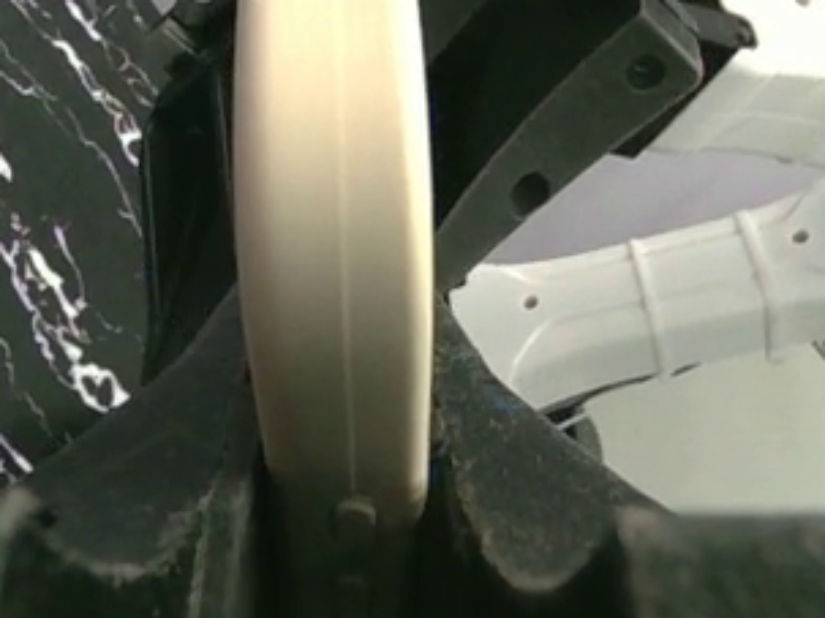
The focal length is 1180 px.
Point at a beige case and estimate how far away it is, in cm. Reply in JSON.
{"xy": [328, 170], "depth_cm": 7.4}
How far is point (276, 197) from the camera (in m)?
0.074
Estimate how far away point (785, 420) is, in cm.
215.2
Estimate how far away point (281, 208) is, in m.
0.074
